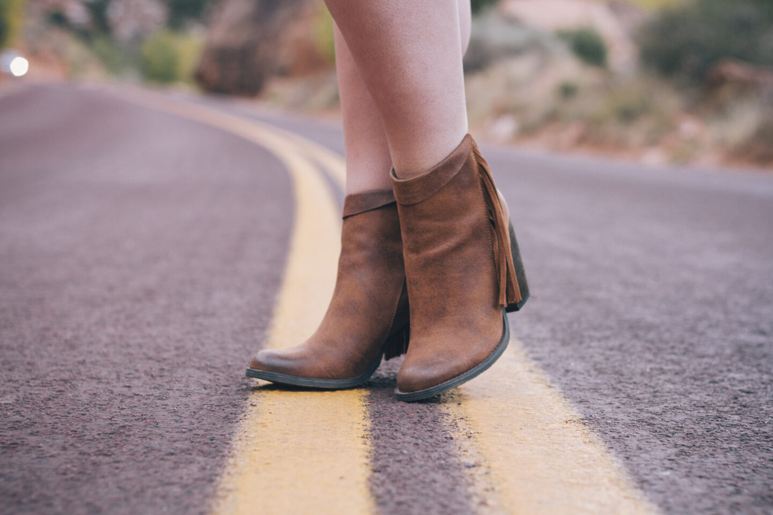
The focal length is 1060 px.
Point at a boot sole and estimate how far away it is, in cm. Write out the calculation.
Pixel: (314, 380)
Edges: (248, 377), (369, 378)
Apparent size = √((369 − 248)² + (378 − 377)²) = 121 px
Actual size ≈ 10.9 cm
Depth = focal length × actual size / apparent size = 1060 × 10.9 / 121 = 95.5 cm
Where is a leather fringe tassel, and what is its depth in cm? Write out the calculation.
Pixel: (502, 237)
Edges: (474, 141), (512, 303)
Apparent size = √((512 − 474)² + (303 − 141)²) = 166 px
Actual size ≈ 15.3 cm
Depth = focal length × actual size / apparent size = 1060 × 15.3 / 166 = 97.7 cm
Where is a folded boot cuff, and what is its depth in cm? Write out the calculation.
Pixel: (431, 176)
Edges: (396, 200), (472, 148)
Apparent size = √((472 − 396)² + (200 − 148)²) = 92 px
Actual size ≈ 8.2 cm
Depth = focal length × actual size / apparent size = 1060 × 8.2 / 92 = 94.5 cm
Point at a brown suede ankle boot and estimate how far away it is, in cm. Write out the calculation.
Pixel: (457, 273)
Edges: (447, 389), (468, 134)
Apparent size = √((468 − 447)² + (389 − 134)²) = 256 px
Actual size ≈ 23.3 cm
Depth = focal length × actual size / apparent size = 1060 × 23.3 / 256 = 96.5 cm
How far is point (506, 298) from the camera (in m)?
0.973
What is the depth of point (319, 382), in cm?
95.9
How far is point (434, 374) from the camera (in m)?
0.918
